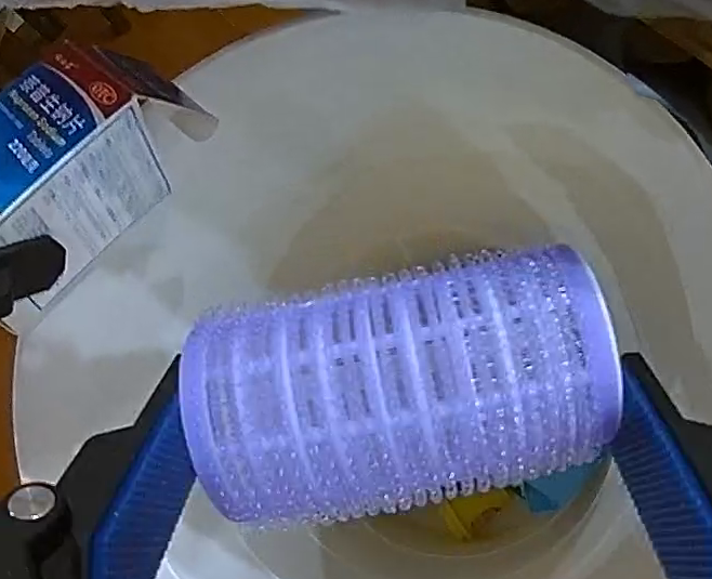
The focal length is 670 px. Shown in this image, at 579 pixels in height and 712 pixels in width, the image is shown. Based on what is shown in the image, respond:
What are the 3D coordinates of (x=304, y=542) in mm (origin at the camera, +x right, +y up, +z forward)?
(-28, -131, 328)

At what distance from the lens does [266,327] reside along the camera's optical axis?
0.341ft

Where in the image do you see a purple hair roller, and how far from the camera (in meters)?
[400, 380], 0.098 meters

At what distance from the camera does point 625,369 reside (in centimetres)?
10.0

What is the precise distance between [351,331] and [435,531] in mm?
312

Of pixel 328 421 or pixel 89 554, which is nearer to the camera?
pixel 89 554

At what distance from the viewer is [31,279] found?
0.170 metres

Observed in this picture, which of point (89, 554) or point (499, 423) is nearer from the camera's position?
point (89, 554)

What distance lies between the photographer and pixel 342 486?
0.100 metres

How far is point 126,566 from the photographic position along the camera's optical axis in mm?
79

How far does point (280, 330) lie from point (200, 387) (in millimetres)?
15

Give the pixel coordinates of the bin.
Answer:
[661,148]

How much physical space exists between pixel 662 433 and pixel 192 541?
0.777ft

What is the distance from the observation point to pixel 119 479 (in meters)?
0.085

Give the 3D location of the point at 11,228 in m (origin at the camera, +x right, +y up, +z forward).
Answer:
(-0.092, 0.014, 0.161)

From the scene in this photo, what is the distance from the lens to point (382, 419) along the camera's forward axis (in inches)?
3.83

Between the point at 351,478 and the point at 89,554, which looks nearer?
the point at 89,554

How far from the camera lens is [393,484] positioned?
100mm

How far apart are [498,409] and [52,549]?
0.065 m
